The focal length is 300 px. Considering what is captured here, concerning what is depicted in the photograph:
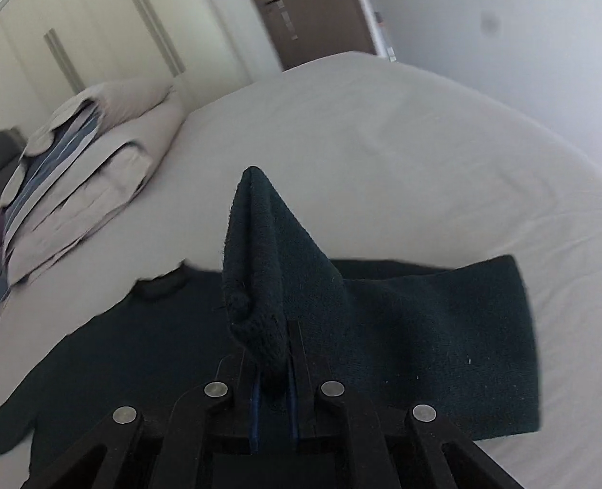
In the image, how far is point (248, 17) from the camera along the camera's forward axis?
1728 millimetres

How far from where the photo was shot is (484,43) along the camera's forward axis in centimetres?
96.7

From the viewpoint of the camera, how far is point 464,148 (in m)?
0.356

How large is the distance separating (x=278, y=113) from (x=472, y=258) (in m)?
0.636

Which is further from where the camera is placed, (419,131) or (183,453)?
(419,131)

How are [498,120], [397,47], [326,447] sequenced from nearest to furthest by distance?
[326,447] → [498,120] → [397,47]

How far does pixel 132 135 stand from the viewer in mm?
620

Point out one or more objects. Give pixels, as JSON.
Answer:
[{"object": "sweater", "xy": [89, 355]}]

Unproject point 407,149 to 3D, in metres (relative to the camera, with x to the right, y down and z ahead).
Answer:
(0.157, -0.139, 0.402)

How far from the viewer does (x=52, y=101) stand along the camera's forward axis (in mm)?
1589

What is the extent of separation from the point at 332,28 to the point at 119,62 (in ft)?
5.216

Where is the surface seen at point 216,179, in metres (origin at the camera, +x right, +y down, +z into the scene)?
(-0.162, -0.128, 0.559)

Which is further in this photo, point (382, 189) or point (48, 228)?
point (48, 228)

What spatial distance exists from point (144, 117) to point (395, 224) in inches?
32.10

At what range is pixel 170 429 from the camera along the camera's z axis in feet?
0.192

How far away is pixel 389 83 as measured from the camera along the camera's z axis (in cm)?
63.1

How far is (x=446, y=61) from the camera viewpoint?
1346 mm

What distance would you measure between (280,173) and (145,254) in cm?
26.5
